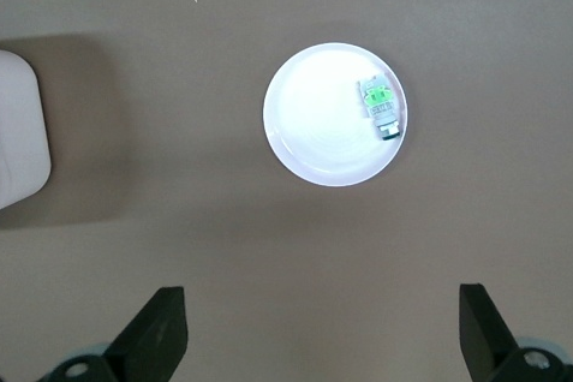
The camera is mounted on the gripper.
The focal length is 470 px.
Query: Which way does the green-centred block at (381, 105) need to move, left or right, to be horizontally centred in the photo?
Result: left
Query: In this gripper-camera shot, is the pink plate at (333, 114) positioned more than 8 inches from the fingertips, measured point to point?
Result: yep
